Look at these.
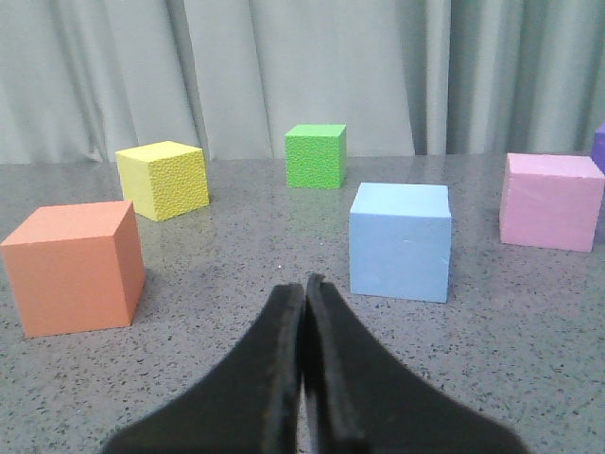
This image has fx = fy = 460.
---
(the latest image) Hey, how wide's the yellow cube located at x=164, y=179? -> 3.3 in
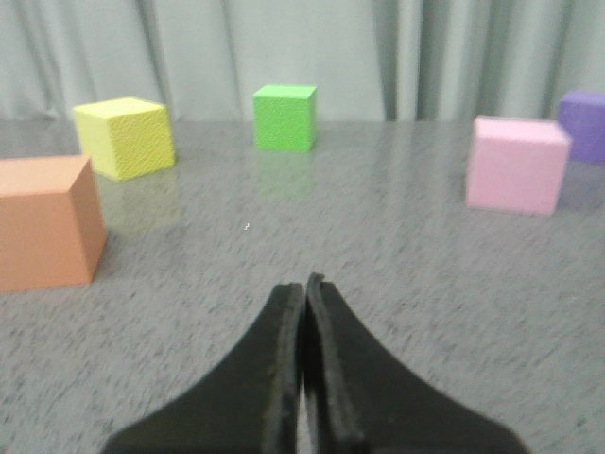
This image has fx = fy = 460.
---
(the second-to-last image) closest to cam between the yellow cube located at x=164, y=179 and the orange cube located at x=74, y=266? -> the orange cube
